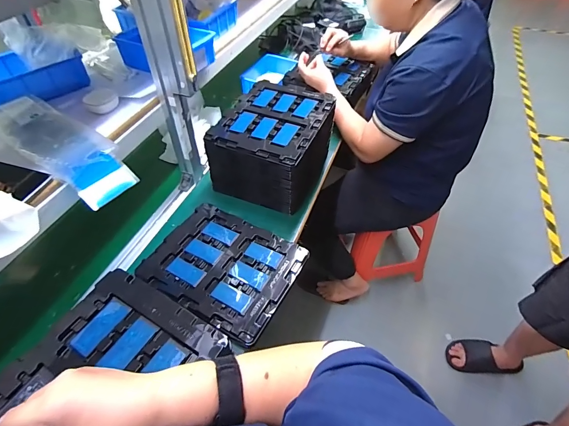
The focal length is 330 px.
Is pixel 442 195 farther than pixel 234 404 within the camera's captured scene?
Yes

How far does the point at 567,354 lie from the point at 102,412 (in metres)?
1.617

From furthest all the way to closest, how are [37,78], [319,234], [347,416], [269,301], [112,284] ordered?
1. [319,234]
2. [37,78]
3. [269,301]
4. [112,284]
5. [347,416]

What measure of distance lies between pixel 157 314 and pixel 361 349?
0.939 ft

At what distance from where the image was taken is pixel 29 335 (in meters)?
0.623

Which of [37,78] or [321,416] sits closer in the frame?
[321,416]

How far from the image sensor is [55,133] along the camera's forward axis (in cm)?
59.9

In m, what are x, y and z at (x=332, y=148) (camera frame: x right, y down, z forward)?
(0.137, -0.186, 0.942)

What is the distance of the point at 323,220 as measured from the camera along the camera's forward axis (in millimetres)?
1379

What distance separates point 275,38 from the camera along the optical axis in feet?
4.640

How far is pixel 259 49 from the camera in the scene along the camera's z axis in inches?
57.36

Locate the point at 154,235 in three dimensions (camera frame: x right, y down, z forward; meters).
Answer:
(-0.294, 0.051, 0.746)

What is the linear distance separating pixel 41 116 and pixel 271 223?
19.68 inches

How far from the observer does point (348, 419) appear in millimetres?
200

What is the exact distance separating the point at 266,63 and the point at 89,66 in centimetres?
61.7

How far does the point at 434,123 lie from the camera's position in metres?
0.847

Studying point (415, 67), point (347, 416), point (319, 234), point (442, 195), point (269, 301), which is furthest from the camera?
point (319, 234)

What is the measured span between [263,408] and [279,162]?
47.8cm

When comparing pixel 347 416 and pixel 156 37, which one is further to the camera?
pixel 156 37

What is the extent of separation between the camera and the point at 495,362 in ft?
4.078

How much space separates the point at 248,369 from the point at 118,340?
8.48 inches

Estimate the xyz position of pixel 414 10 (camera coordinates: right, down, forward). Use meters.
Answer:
(0.316, -0.492, 0.800)

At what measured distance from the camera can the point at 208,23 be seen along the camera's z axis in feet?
2.735
